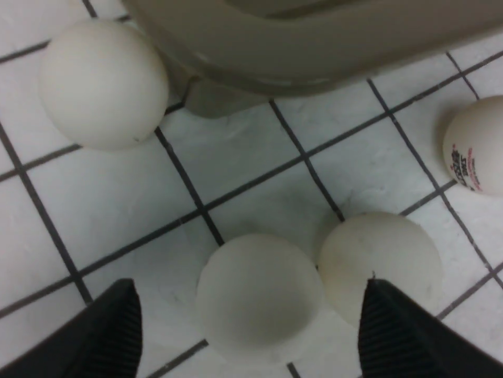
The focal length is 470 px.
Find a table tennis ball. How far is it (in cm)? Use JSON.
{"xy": [104, 79], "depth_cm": 14.2}
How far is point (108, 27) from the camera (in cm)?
14.5
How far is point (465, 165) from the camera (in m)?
0.19
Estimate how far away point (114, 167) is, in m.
0.17
